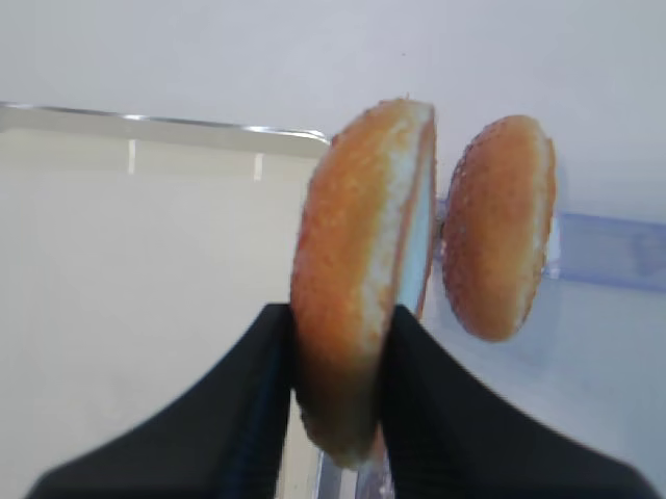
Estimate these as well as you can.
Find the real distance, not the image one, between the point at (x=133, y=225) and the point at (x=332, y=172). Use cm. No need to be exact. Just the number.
22
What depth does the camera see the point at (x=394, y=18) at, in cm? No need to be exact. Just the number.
27
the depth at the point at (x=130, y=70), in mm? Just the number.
296
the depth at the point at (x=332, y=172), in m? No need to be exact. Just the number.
0.11
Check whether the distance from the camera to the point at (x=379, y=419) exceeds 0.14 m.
no
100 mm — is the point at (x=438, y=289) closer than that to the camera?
no
